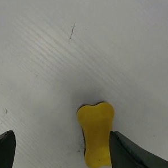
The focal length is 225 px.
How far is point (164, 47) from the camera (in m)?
0.244
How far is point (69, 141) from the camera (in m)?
0.261
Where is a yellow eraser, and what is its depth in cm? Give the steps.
Location: (96, 134)
Opposite edges: (94, 105), (105, 166)
Size in the image = sqrt((105 - 94)^2 + (166 - 105)^2) = 62 px
Physical size ≈ 6.8 cm
Depth = focal length * physical size / size in the image = 225 * 6.8 / 62 = 24.7 cm
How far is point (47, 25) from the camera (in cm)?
24.2
